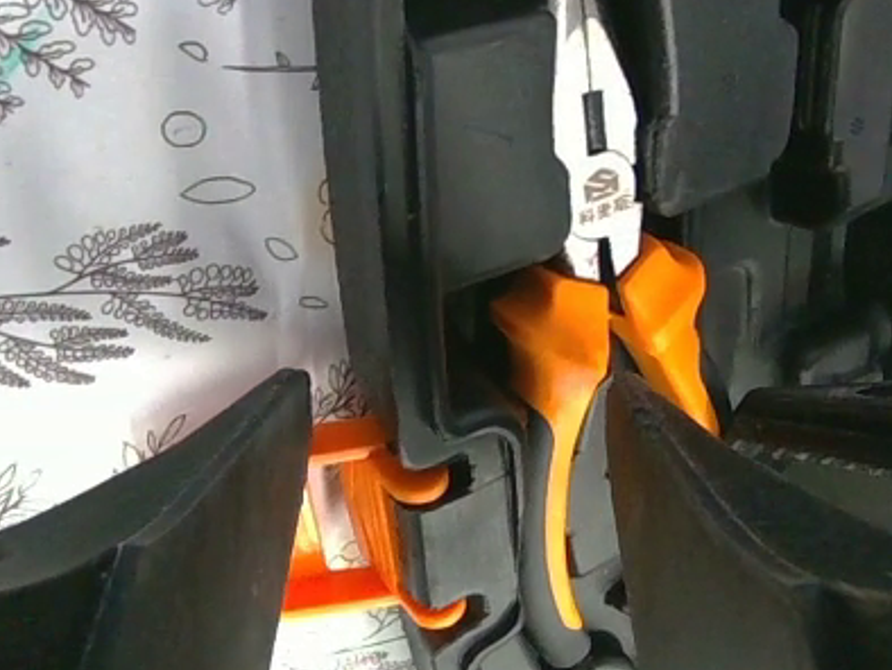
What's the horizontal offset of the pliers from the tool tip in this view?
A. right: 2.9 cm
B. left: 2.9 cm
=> A
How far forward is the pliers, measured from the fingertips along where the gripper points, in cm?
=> 1.8 cm.
